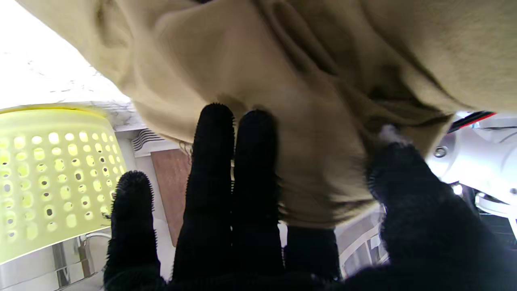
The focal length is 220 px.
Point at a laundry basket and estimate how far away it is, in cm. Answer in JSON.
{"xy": [63, 166], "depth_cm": 27.5}
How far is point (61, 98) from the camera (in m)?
0.269
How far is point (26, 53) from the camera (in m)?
0.181
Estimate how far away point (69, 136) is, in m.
0.288
